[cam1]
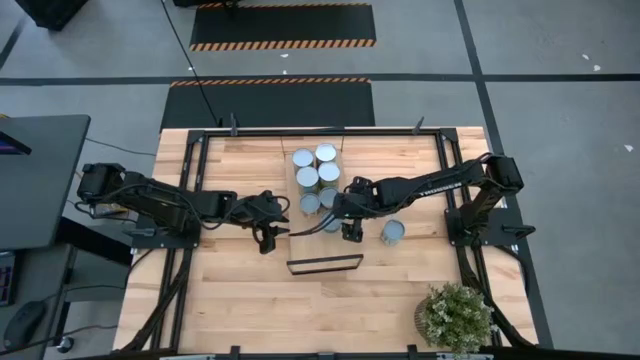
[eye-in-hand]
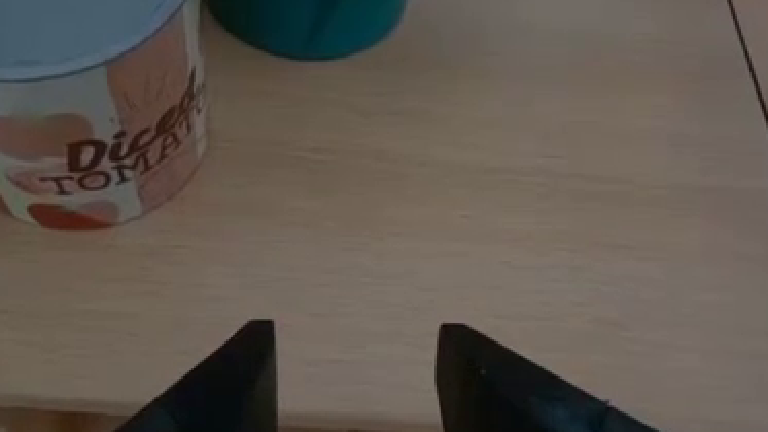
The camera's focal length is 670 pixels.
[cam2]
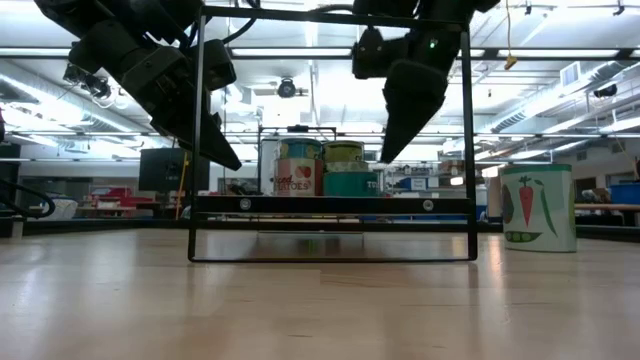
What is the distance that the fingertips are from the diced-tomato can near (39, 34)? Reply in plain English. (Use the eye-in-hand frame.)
Distance from the fingertips to the diced-tomato can near (39, 34): 8.6 cm.

